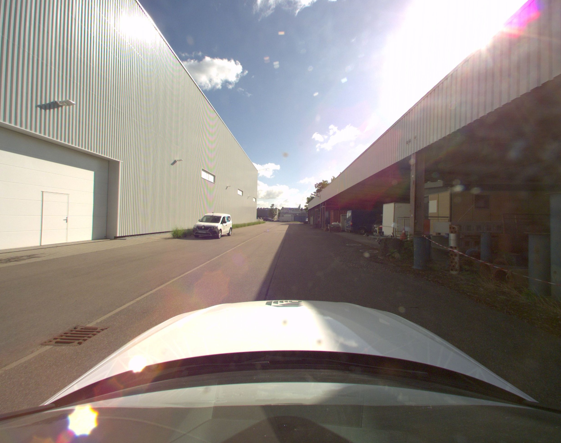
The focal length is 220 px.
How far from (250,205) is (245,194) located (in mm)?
5464

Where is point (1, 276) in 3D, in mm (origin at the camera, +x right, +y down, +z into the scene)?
(-6495, 1273, 5171)

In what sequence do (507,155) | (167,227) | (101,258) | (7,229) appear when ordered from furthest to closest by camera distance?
(167,227)
(507,155)
(7,229)
(101,258)

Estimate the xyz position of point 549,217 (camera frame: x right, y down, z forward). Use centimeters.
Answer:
(491, -8, 404)

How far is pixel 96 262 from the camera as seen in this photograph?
6.99 m

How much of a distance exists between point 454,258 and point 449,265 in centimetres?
31

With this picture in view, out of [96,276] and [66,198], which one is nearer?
[96,276]

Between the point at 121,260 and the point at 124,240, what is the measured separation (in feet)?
18.4

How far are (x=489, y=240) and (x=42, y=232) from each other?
16183mm

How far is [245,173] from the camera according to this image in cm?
4522

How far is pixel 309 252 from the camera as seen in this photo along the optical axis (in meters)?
9.90

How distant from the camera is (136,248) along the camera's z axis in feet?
32.1

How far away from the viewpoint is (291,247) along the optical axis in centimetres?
1142

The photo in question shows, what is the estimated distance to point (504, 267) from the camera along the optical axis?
473cm

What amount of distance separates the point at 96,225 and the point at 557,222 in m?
16.9

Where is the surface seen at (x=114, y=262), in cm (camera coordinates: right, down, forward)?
(-540, 130, 720)

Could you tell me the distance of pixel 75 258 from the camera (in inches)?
286

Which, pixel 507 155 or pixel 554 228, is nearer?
pixel 554 228

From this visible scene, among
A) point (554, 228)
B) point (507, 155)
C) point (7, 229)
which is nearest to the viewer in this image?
point (554, 228)

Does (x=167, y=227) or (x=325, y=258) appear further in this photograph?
(x=167, y=227)

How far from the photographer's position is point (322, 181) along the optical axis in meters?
70.4

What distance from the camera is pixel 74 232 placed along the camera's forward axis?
10765 millimetres

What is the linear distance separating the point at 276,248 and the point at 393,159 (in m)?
6.79
